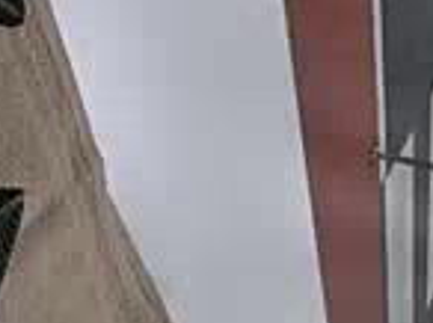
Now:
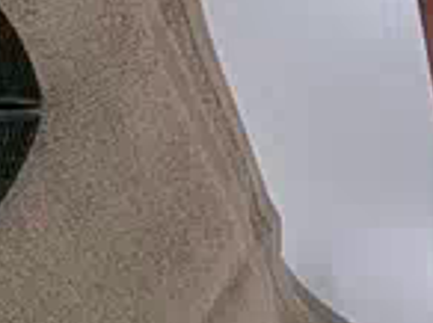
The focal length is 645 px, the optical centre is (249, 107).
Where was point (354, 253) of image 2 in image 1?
[171, 154]
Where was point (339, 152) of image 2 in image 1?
[158, 53]
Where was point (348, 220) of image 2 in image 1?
[165, 121]
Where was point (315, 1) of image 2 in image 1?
out of view
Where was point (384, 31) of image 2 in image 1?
out of view
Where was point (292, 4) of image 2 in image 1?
out of view
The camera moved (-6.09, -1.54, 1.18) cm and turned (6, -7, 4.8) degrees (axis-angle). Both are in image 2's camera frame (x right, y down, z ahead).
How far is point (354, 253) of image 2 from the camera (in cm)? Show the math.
Same point in image 1: (171, 154)
Lens distortion: small
Corrected for the turn = (171, 154) rotated by (-6, 7, -4.8) degrees = (257, 225)
Disparity in x = 257 - 354 = -97 px
Pixels from centre = 257 - 249 = 8 px
Depth = (focal length * move right - pixels from centre * move ahead) / disparity = (645 * (-6.09) - 8 * 1.18) / (-97) = (-3928.05 - 9.44) / (-97) = -3937.49 / (-97) = 40.6 cm
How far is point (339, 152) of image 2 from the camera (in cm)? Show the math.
Same point in image 1: (158, 53)
Lens distortion: small
Corrected for the turn = (158, 53) rotated by (-6, 7, -4.8) degrees = (236, 125)
Disparity in x = 236 - 339 = -103 px
Pixels from centre = 236 - 249 = -13 px
Depth = (focal length * move right - pixels from centre * move ahead) / disparity = (645 * (-6.09) - (-13) * 1.18) / (-103) = (-3928.05 - (-15.34)) / (-103) = -3912.71 / (-103) = 38.0 cm
